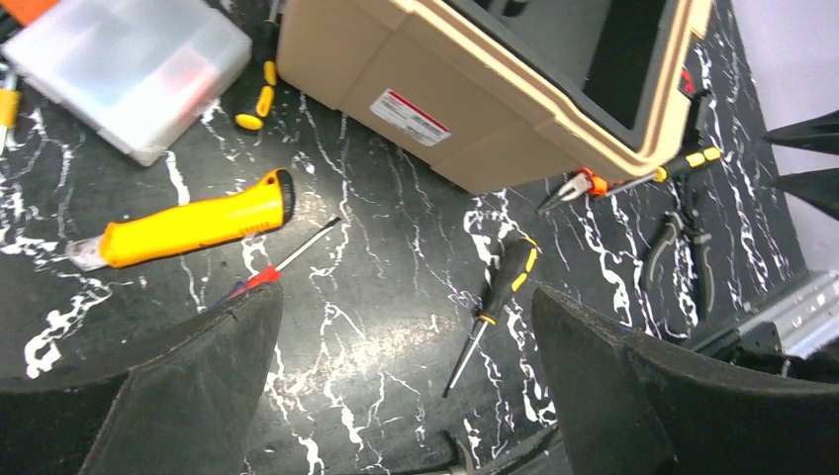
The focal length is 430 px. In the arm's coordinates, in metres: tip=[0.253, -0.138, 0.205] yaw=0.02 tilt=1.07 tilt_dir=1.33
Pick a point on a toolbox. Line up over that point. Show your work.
Toolbox: pixel (516, 109)
Going straight down, the gripper lands at: (298, 295)
Offset right in the picture ≈ 0.078 m
Offset up in the picture ≈ 0.096 m
Picture right, in the arm's axes = (cos(yaw), sin(yaw)) = (cos(0.02), sin(0.02)) = (1.000, 0.020)
Picture up, in the arm's axes = (-sin(yaw), cos(yaw)) = (-0.020, 1.000)
Move = offset right × picture right + offset up × picture up = 0.078 × (1.000, 0.020) + 0.096 × (-0.020, 1.000) = (0.076, 0.098) m
Target = tip + move = (0.253, -0.138) + (0.076, 0.098) = (0.329, -0.040) m
Length of the move = √(0.076² + 0.098²) = 0.124 m
Lined up already (within 0.02 m)? 0.124 ≥ 0.02, so no
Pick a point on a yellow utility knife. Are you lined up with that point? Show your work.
Yellow utility knife: pixel (196, 225)
Going straight down, the gripper lands at: (298, 295)
Offset right in the picture ≈ -0.071 m
Offset up in the picture ≈ 0.045 m
Picture right, in the arm's axes = (cos(yaw), sin(yaw)) = (cos(0.02), sin(0.02)) = (1.000, 0.020)
Picture up, in the arm's axes = (-sin(yaw), cos(yaw)) = (-0.020, 1.000)
Move = offset right × picture right + offset up × picture up = -0.071 × (1.000, 0.020) + 0.045 × (-0.020, 1.000) = (-0.072, 0.044) m
Target = tip + move = (0.253, -0.138) + (-0.072, 0.044) = (0.181, -0.094) m
Length of the move = √((-0.072)² + 0.044²) = 0.084 m
Lined up (within 0.02 m)? 0.084 ≥ 0.02, so no
